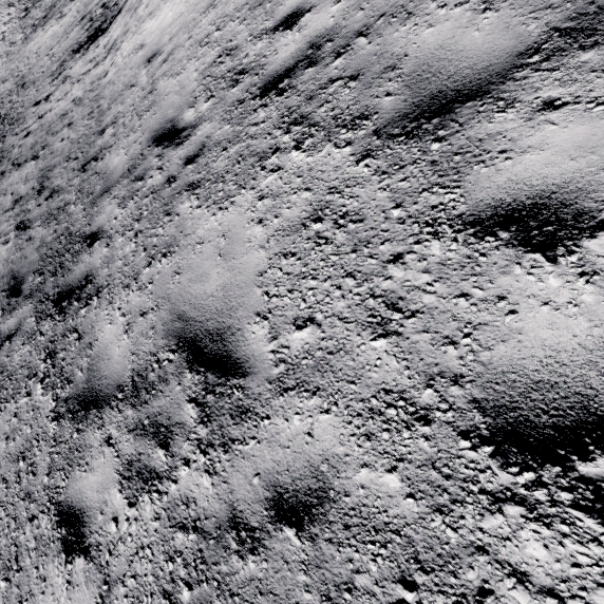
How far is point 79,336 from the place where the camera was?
4.19 meters

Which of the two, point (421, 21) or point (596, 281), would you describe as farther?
point (421, 21)

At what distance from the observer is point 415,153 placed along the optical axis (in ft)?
7.67

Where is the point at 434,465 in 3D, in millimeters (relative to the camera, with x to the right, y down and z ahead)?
(644, 795, 1594)

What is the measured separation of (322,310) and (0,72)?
1977 inches

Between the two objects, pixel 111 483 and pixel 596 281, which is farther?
pixel 111 483

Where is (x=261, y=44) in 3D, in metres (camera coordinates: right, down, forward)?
(-0.51, -3.28, 4.47)

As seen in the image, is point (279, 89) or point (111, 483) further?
point (279, 89)

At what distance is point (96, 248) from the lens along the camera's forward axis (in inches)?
202

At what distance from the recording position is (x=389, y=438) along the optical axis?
5.76ft

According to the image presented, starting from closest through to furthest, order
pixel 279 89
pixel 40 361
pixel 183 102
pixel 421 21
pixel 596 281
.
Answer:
pixel 596 281 → pixel 421 21 → pixel 279 89 → pixel 40 361 → pixel 183 102

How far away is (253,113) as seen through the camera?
12.7 ft

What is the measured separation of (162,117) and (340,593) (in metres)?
6.58

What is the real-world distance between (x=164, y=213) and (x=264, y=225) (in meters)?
1.88

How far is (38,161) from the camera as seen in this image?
10410mm

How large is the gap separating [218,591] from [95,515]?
1.48 m

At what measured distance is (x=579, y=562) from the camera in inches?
47.8

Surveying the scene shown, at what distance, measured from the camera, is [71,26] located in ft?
70.8

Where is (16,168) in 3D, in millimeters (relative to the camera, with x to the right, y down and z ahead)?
(-9612, -4471, 11830)

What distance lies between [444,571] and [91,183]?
802cm

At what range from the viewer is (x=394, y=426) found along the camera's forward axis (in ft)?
5.79

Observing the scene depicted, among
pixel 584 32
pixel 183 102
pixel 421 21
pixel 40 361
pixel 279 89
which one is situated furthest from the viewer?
pixel 183 102

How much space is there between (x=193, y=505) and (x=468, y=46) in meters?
3.72
